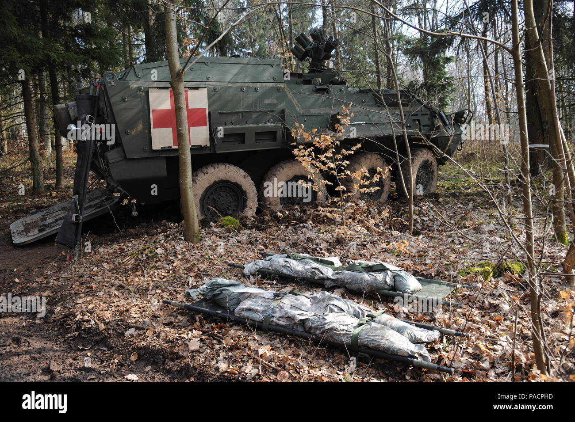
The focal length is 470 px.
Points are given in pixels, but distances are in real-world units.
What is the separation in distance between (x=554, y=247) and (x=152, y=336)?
480 cm

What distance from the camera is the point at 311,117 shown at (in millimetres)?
8797

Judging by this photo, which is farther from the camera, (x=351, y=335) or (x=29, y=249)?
(x=29, y=249)

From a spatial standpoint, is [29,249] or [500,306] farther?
[29,249]

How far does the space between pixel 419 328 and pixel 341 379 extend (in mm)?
872

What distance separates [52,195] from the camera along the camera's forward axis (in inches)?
468

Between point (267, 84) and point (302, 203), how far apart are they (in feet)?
7.89

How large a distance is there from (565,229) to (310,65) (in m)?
6.29

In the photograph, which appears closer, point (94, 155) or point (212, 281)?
point (212, 281)

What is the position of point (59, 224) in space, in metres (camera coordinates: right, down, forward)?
(-3.85, 0.23, 7.89)

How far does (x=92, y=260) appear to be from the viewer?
6.73 m

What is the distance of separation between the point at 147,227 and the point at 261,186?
2195 millimetres

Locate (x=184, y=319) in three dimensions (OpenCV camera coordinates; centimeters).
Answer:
(-103, 108, 464)

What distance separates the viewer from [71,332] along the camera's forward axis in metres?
4.62

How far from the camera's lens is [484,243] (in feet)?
20.6

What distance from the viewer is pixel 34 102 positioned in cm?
1761

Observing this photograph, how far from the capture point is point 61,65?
11.1 metres

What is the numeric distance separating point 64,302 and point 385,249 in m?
4.18

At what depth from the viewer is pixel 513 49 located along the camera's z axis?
10.9ft

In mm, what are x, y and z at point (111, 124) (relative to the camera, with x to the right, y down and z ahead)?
(-2703, -1329, 7156)

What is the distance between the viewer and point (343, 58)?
2108cm

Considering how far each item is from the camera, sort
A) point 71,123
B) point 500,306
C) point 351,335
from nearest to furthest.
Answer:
point 351,335
point 500,306
point 71,123
